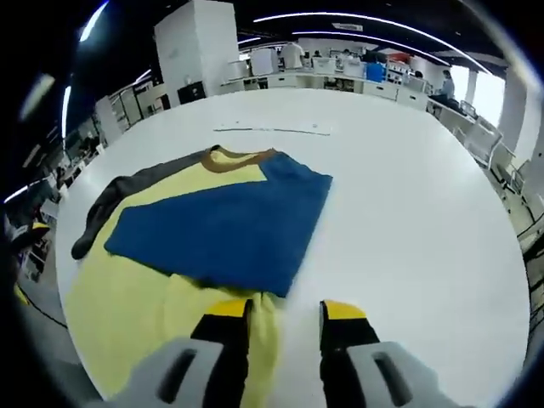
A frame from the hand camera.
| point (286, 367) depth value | 9.3 centimeters |
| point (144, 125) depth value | 84.1 centimeters |
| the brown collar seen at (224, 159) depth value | 27.4 centimeters |
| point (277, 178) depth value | 22.3 centimeters |
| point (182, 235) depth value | 17.3 centimeters |
